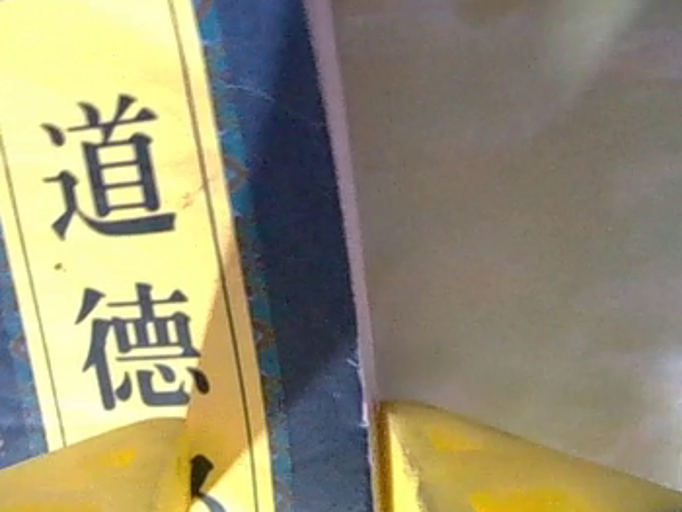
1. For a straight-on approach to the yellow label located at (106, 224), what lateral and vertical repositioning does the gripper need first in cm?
Left: 2.1 cm and up: 2.6 cm
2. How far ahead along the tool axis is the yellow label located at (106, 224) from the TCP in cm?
0.8 cm
